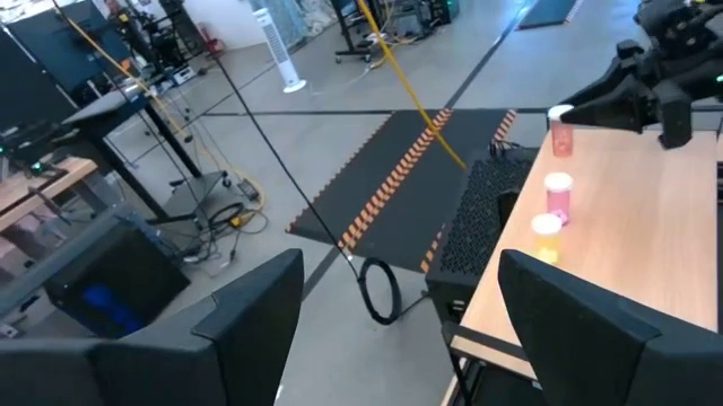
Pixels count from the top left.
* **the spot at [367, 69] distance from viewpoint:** 4.075 metres
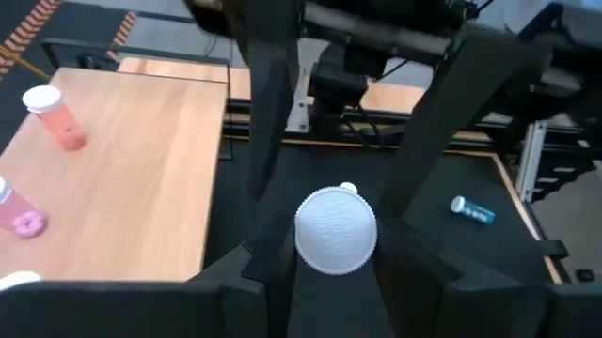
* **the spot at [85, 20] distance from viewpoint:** 1.922 metres
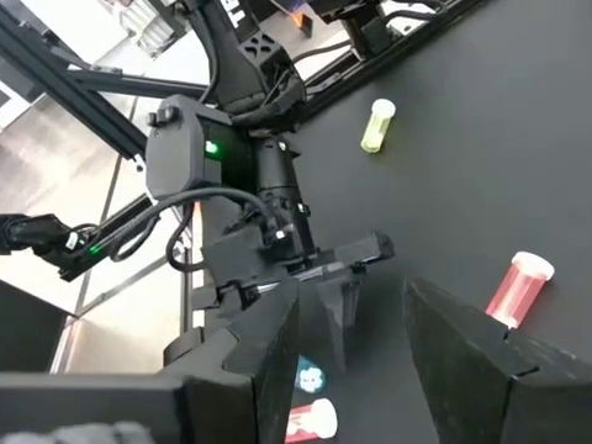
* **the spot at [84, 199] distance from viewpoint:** 3.252 metres
